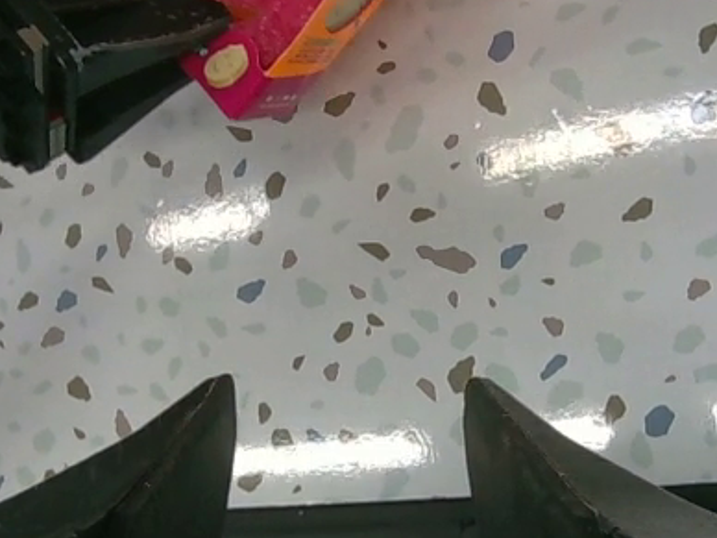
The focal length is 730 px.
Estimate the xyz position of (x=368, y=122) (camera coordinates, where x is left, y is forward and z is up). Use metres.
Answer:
(-0.005, 0.391, 0.077)

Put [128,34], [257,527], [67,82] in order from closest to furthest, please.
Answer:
[67,82] → [128,34] → [257,527]

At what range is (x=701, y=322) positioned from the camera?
0.332m

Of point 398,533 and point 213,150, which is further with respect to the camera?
point 213,150

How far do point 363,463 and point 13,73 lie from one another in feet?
0.828

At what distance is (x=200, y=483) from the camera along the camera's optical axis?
0.372 ft

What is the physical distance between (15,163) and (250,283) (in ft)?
0.488

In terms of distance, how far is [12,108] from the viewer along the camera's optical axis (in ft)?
0.889

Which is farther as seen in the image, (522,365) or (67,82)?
(522,365)

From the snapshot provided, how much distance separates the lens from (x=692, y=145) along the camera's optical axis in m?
0.335

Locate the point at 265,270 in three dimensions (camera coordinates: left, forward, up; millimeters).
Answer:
(53, 412, -1)

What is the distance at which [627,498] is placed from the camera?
0.084 meters

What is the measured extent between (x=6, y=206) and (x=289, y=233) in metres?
0.210

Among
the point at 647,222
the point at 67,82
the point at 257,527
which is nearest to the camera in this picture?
the point at 67,82

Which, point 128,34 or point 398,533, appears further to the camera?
point 398,533

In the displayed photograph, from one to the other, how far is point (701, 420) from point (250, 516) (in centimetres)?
24.7

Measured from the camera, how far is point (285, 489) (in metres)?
0.407

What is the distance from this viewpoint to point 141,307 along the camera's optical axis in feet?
1.453

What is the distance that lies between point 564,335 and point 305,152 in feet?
0.555

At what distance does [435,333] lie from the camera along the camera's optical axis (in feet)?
1.237

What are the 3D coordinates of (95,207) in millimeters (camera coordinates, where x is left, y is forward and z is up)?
(165, 456, 38)

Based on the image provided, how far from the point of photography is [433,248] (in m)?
0.378

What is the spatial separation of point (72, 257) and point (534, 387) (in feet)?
0.970
